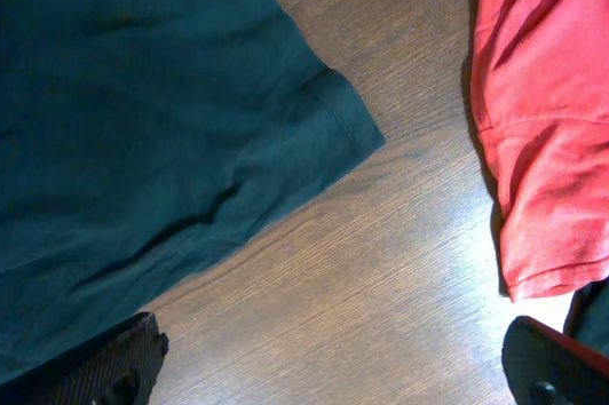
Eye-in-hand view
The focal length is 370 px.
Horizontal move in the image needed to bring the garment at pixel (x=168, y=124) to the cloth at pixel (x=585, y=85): right.
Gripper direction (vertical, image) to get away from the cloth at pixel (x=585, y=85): down.
